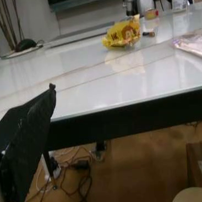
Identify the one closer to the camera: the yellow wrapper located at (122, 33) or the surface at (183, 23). The yellow wrapper located at (122, 33).
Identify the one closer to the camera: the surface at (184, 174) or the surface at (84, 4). The surface at (184, 174).
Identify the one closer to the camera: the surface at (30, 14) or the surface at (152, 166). The surface at (152, 166).
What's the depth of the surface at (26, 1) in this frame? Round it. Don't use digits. Eight feet.
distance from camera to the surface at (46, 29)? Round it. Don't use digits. Nine feet.
